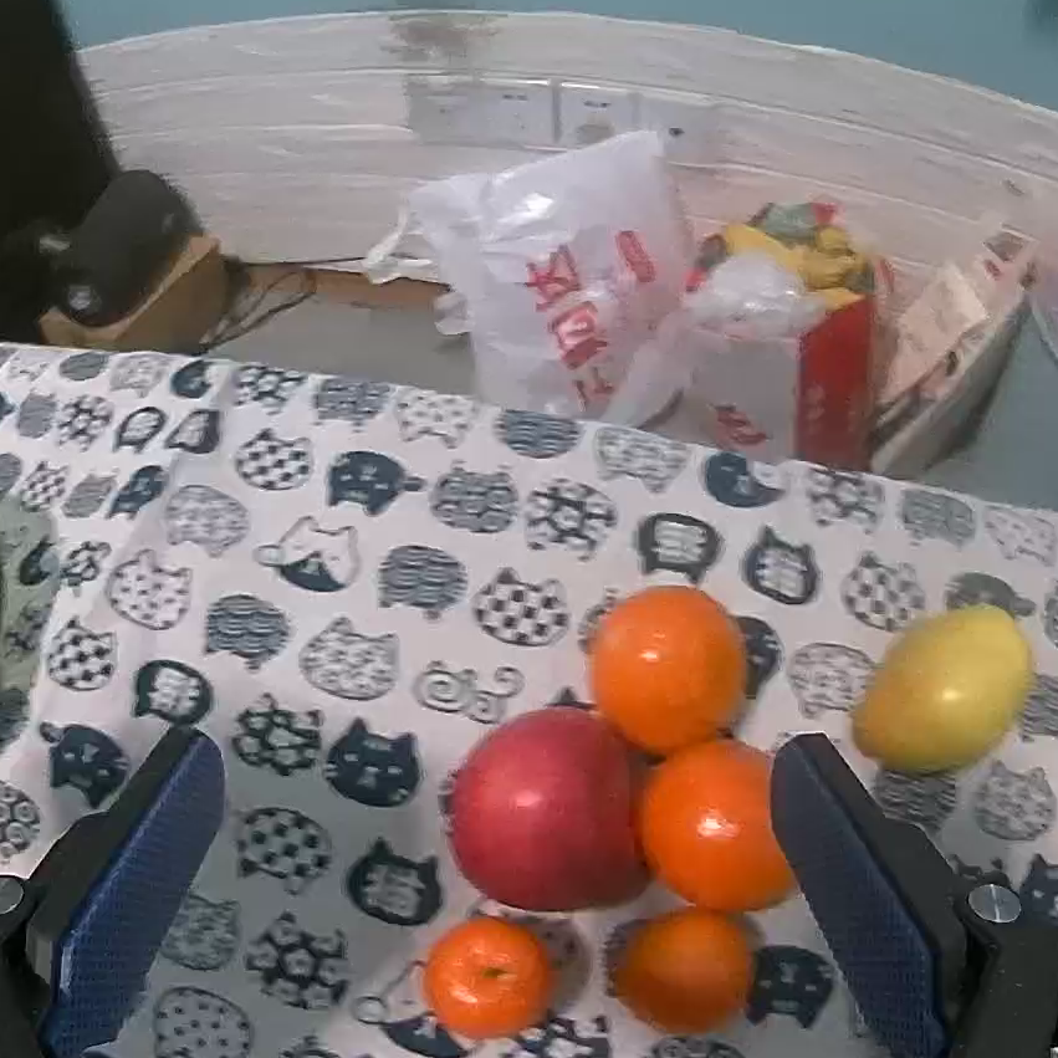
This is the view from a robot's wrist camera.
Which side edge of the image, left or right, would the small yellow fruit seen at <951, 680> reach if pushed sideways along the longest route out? Left
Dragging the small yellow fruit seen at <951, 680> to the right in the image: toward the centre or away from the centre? Away from the centre
